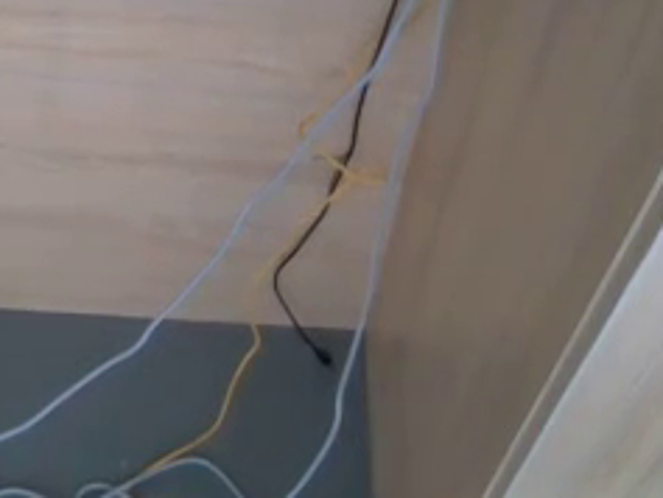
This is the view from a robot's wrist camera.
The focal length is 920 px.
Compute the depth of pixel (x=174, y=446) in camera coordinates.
Roughly 126.1 cm
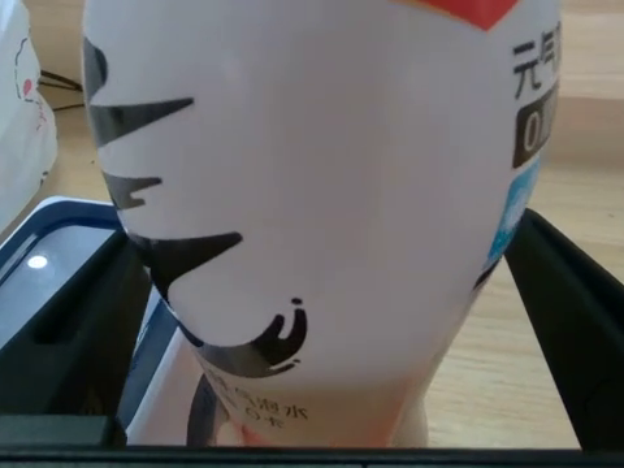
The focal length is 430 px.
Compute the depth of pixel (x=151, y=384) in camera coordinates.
Roughly 12.6 cm
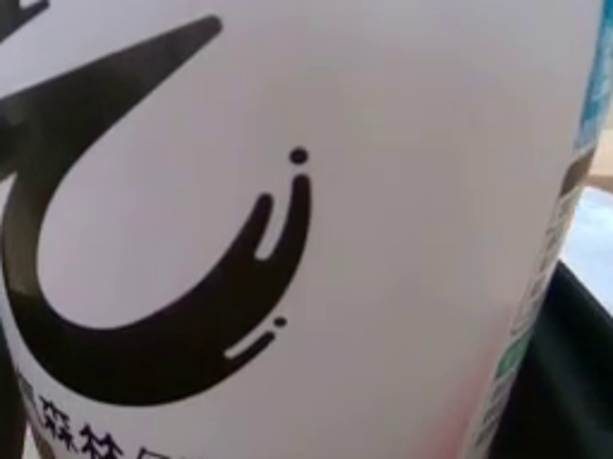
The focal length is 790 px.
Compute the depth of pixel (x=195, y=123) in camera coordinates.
Roughly 6.0 cm
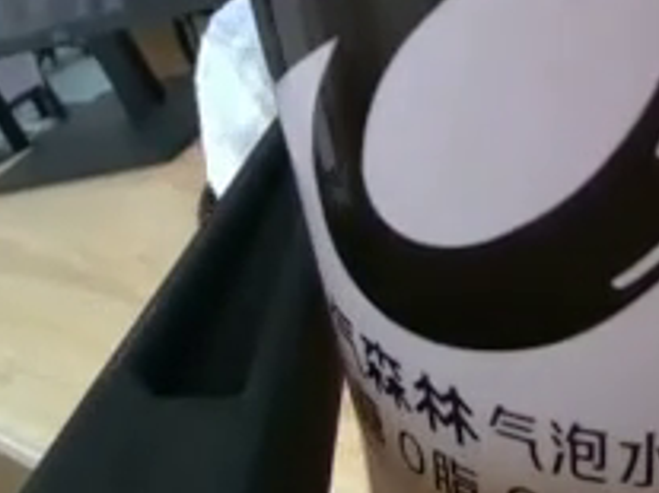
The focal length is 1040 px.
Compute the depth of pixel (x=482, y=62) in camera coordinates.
Roughly 6.3 cm
